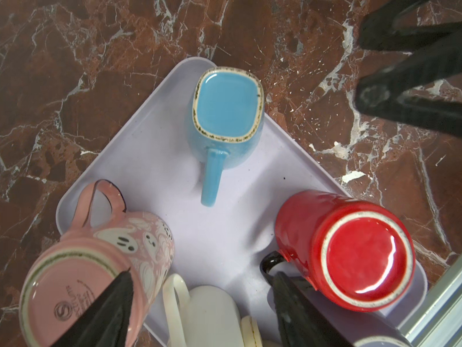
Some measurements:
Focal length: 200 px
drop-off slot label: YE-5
Which side would I find the point at (361, 255) on relative to my fingers, left or right? Answer in JSON.

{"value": "right"}

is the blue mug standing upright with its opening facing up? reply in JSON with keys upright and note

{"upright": false, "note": "the blue mug is upside down, with its base facing up"}

Determine if the end effector, advanced 8.4 cm along its pointing direction, would still be short of the point at (361, 255). Answer in JSON.

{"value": false}

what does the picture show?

A gripper's view of several differently coloured mugs in a pale tray on a brown marbled surface.

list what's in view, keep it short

several mugs, a tray, a brown marbled surface, dark gripper fingers

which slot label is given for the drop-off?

YE-5

